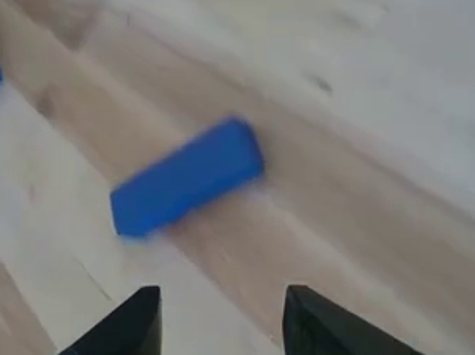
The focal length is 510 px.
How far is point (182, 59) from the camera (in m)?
0.255
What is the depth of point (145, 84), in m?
0.268
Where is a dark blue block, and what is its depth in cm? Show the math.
Location: (220, 159)
Edge pixels: (170, 154), (198, 206)
Apparent size = sqrt((198 - 170)^2 + (206 - 154)^2) = 59 px
True size ≈ 2.7 cm
Distance = focal length * true size / apparent size = 510 * 2.7 / 59 = 23.3 cm
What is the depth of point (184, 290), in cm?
22.8
